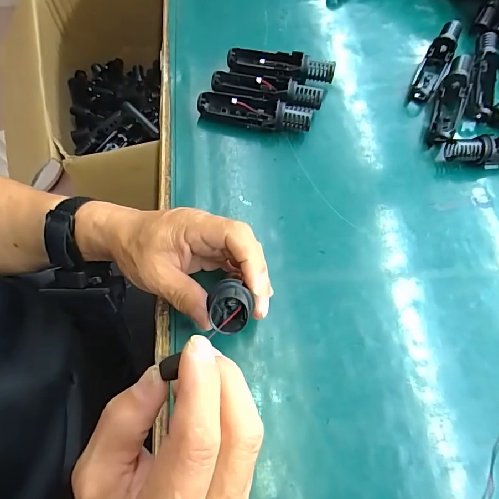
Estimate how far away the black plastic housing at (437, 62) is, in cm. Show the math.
Edges: (457, 20), (416, 103)
Real size ~ 11.1 cm
Size in pixels = sqrt((457 - 416)**2 + (103 - 20)**2) = 93 px
Focal length ~ 370 px
Distance = focal length * real size / size in pixels = 370 * 11.1 / 93 = 44.2 cm
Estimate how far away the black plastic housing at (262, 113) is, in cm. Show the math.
Edges: (196, 105), (312, 121)
Real size ~ 12.6 cm
Size in pixels = sqrt((312 - 196)**2 + (121 - 105)**2) = 117 px
Distance = focal length * real size / size in pixels = 370 * 12.6 / 117 = 39.8 cm
